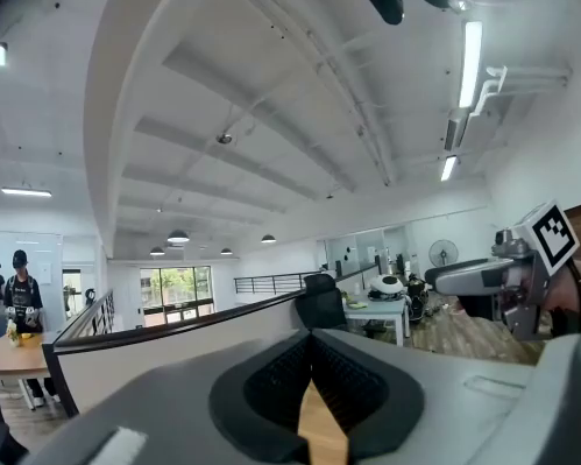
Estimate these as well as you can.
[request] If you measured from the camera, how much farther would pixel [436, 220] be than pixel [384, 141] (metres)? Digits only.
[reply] 1.02
